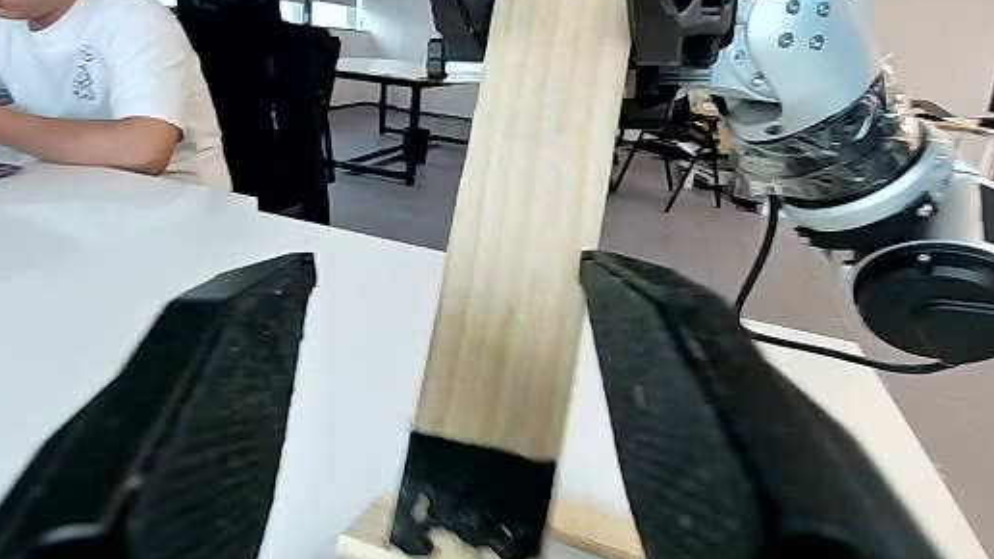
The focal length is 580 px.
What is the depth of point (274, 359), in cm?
8.4
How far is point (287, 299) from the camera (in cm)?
9.1
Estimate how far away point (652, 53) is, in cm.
13.7
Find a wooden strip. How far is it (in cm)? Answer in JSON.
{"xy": [530, 209], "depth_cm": 12.4}
